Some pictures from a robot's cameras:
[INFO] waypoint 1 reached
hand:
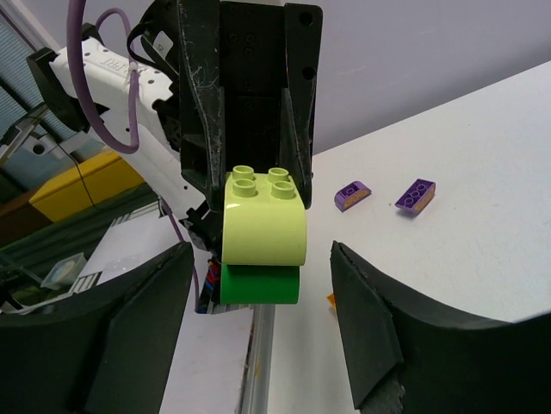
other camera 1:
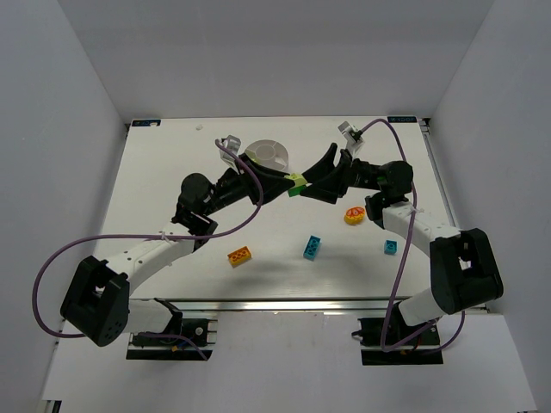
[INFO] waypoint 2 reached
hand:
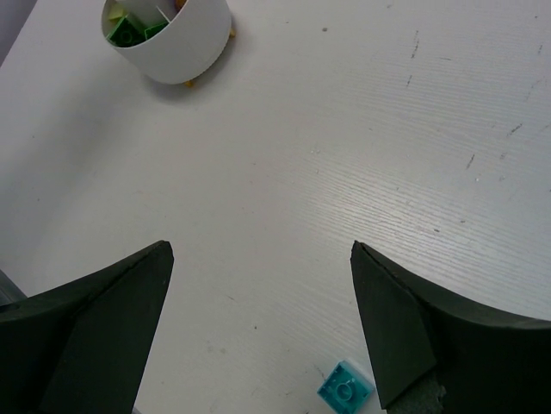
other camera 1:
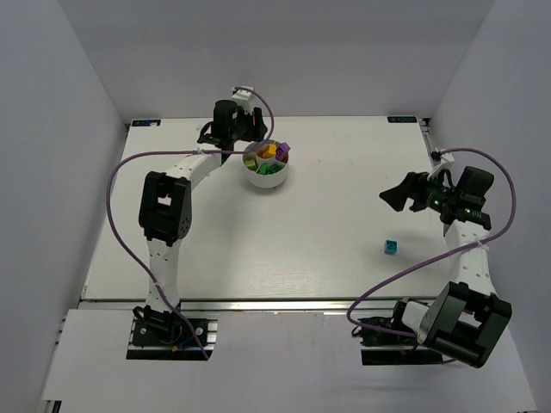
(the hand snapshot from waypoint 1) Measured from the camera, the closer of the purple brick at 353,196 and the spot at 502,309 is the spot at 502,309.
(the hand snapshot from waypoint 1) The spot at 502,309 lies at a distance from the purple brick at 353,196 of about 29 centimetres.
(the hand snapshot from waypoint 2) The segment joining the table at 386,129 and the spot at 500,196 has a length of 12 centimetres.
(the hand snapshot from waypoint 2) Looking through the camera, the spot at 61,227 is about 49 centimetres away.
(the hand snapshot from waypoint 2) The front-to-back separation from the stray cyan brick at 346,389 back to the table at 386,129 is 6 centimetres.
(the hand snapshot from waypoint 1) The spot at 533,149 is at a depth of 51 centimetres.
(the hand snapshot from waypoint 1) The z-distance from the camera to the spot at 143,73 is 38 centimetres.
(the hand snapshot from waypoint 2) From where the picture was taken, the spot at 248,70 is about 43 centimetres away.
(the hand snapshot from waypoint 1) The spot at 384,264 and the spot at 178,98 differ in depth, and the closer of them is the spot at 178,98.
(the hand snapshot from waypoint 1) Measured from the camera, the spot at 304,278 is 54 centimetres away.
